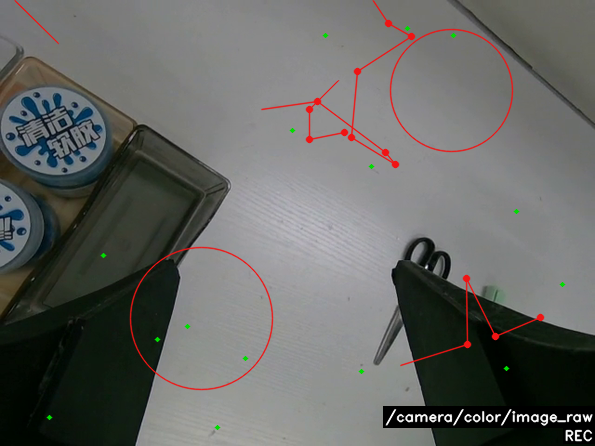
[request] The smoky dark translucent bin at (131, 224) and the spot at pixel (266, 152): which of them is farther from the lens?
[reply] The spot at pixel (266, 152).
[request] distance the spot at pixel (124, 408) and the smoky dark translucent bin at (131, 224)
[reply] 23.3 centimetres.
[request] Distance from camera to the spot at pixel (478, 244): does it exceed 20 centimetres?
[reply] Yes.
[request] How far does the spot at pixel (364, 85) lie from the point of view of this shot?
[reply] 42.0 centimetres.
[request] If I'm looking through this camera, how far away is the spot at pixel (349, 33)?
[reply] 41.6 centimetres.
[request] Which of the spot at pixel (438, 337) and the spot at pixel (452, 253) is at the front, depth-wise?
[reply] The spot at pixel (438, 337).
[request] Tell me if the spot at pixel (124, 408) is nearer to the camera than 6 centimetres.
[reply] No.
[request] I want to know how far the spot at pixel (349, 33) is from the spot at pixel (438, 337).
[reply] 40.2 centimetres.
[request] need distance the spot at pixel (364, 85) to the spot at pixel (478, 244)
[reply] 25.1 centimetres.
